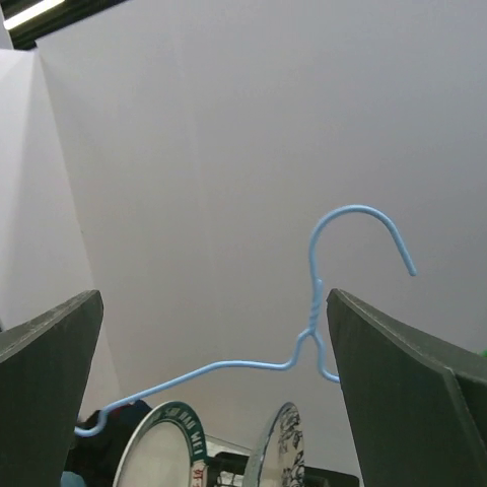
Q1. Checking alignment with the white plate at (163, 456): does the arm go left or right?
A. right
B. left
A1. B. left

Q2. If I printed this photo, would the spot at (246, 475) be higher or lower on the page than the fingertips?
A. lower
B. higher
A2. A. lower

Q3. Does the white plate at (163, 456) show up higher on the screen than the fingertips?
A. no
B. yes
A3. A. no

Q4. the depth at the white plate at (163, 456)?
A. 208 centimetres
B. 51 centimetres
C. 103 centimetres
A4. B. 51 centimetres

